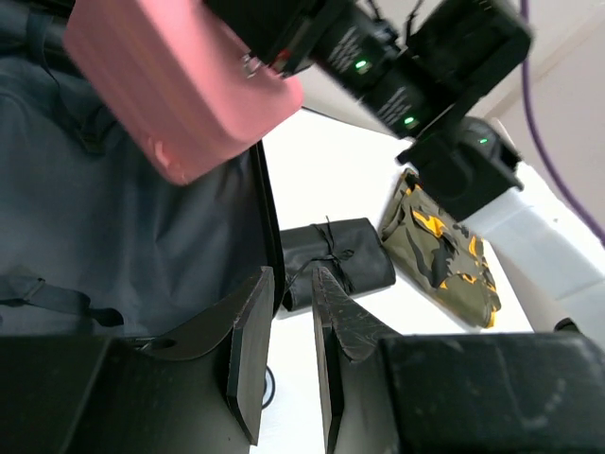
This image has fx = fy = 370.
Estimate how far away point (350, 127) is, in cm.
82.1
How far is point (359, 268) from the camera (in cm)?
58.3
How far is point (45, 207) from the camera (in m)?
0.40
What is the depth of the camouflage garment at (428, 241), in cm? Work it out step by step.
Real size: about 28.5 cm
Endpoints: (389, 203), (497, 309)
Size in the image = sqrt((497 - 389)^2 + (309 - 203)^2) = 151 px
Distance from the camera = focal length * real size / size in the image = 370 * 28.5 / 151 = 69.8 cm
